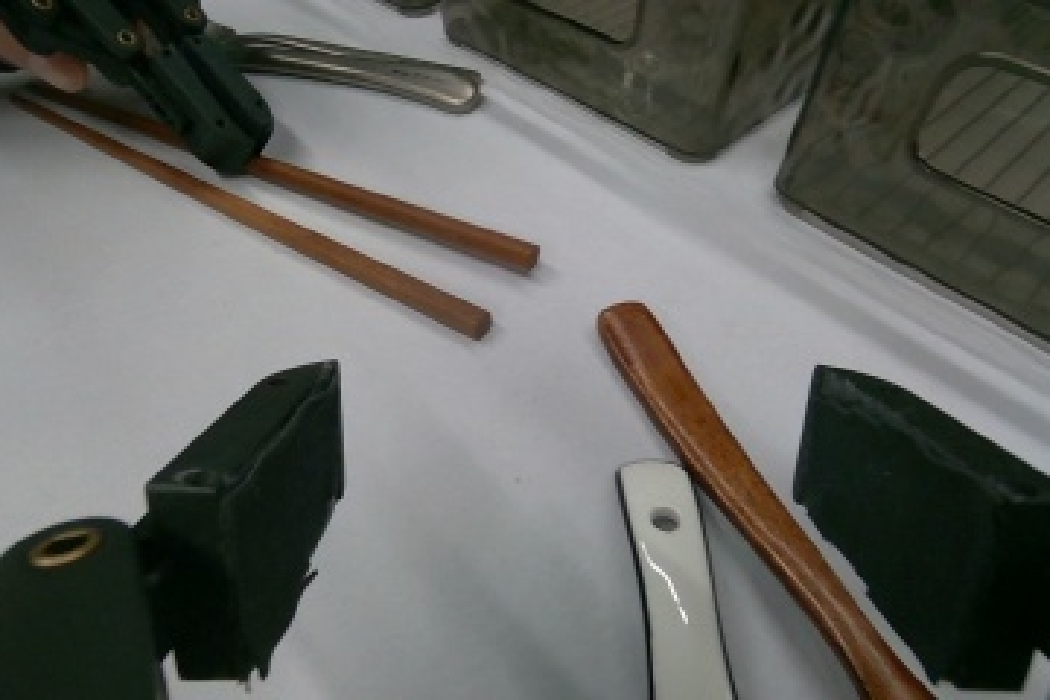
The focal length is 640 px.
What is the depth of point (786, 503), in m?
0.145
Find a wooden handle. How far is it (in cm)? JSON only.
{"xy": [707, 438], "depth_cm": 15.0}
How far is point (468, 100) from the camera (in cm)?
25.1
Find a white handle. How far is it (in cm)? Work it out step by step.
Position in the image: (669, 581)
Endpoints: (643, 586), (710, 576)
Apparent size = √((710 - 643)² + (586 - 576)²) = 68 px
Physical size ≈ 1.3 cm
Distance from the camera = focal length × physical size / apparent size = 640 × 1.3 / 68 = 12.2 cm
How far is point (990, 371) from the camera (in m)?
0.166
